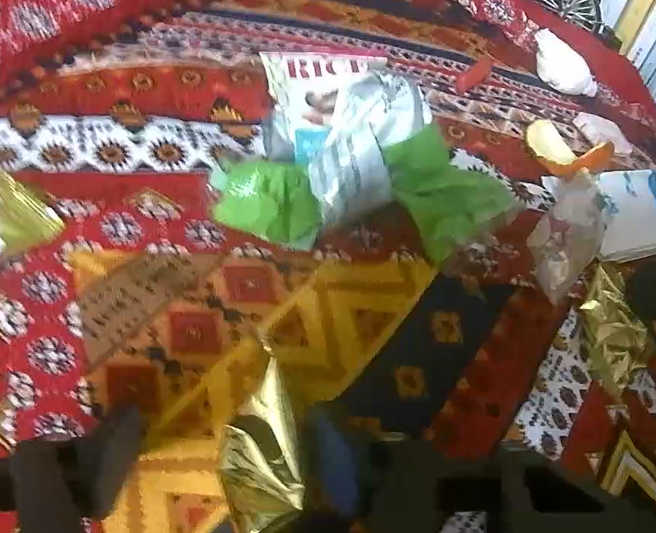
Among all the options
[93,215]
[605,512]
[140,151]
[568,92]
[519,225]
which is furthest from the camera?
[568,92]

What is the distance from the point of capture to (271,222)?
0.185 m

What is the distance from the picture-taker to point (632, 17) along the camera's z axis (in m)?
0.386

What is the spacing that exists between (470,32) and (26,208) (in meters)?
0.316

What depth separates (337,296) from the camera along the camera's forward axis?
20.2 cm

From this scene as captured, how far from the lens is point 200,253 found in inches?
7.77

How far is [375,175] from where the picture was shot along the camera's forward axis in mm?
193

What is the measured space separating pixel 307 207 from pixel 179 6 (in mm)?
177

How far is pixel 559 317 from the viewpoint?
0.734 ft

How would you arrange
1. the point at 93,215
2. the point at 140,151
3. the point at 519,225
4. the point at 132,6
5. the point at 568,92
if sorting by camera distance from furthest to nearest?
the point at 568,92 > the point at 132,6 > the point at 519,225 > the point at 140,151 > the point at 93,215

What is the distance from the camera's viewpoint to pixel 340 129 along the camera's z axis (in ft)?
0.647

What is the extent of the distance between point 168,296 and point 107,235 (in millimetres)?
35

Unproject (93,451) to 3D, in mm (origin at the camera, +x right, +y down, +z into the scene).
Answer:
(-41, 33, 87)

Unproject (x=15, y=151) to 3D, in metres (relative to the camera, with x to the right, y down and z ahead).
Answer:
(-0.131, -0.051, 0.203)

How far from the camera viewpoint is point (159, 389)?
165mm

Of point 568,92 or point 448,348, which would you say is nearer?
point 448,348

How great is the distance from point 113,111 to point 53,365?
12.3 cm

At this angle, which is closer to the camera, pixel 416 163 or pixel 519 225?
pixel 416 163

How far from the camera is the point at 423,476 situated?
87mm

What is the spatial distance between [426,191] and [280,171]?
0.054 metres

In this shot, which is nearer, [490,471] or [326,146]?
[490,471]

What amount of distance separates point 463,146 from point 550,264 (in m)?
0.077

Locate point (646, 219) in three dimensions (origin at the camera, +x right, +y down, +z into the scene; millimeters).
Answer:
(194, -29, 291)
